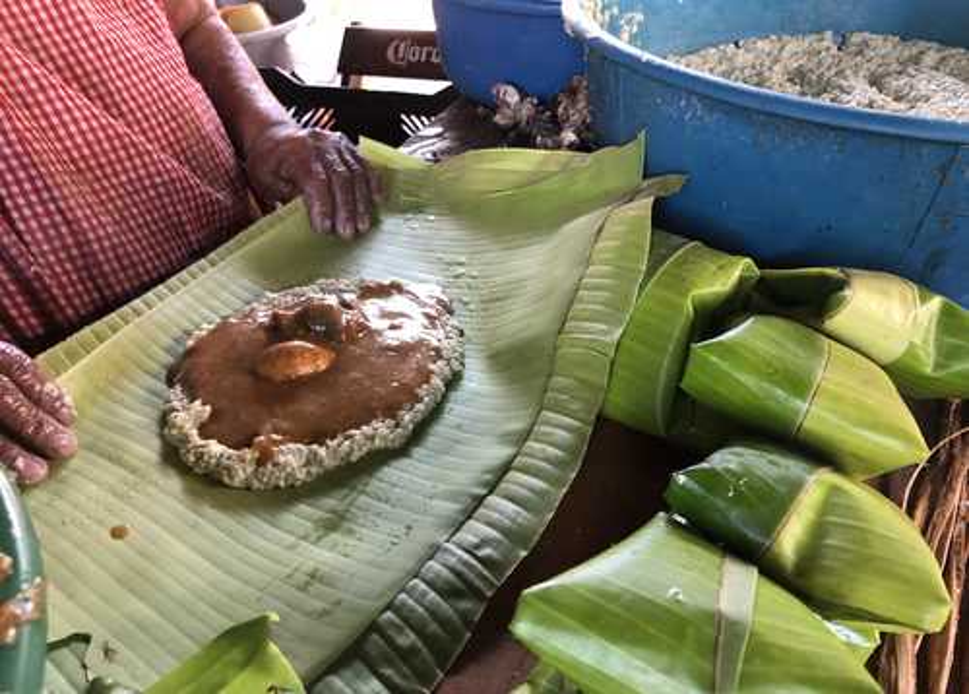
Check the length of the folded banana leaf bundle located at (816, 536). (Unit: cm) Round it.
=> 18 cm
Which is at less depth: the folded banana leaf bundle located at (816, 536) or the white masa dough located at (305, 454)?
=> the folded banana leaf bundle
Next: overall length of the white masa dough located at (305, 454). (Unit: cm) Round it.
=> 21 cm
